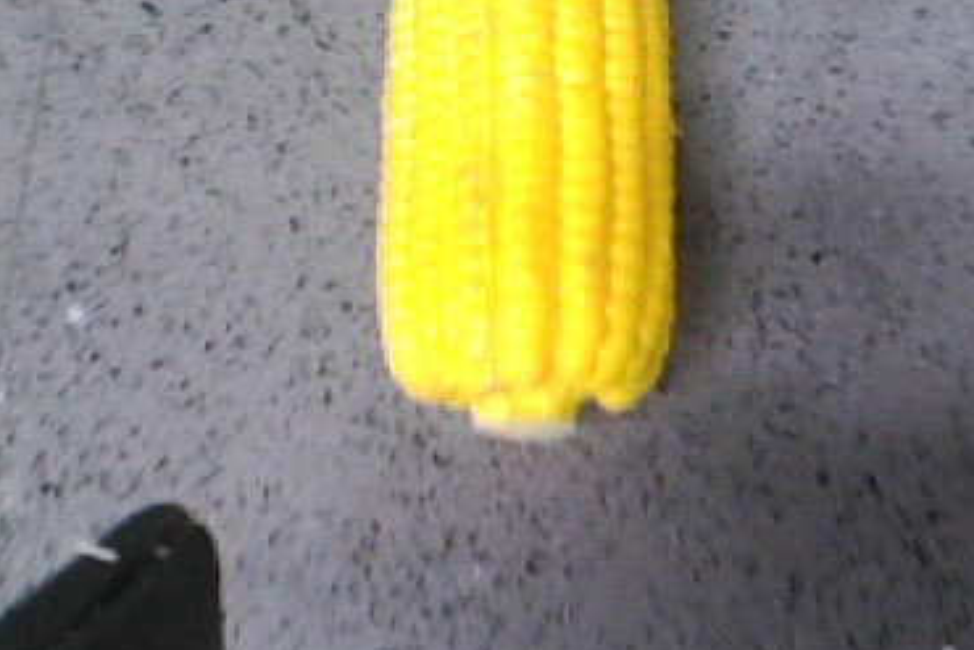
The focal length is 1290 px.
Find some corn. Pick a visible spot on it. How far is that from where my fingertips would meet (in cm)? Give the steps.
Where the fingertips would meet: pixel (630, 590), depth ≈ 11.7 cm
Corn: pixel (527, 219), depth ≈ 20.5 cm
Ahead = object depth − fingertip depth = 20.5 − 11.7 = 8.8 cm
Right of the fingertips ≈ -1.4 cm
Down from the fingertips ≈ -3.4 cm
Distance = √(ahead² + right² + down²) = √(8.8² + (-1.4)² + (-3.4)²) = 9.5 cm
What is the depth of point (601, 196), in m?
0.209
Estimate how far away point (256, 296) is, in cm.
24.7
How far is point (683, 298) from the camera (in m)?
0.249
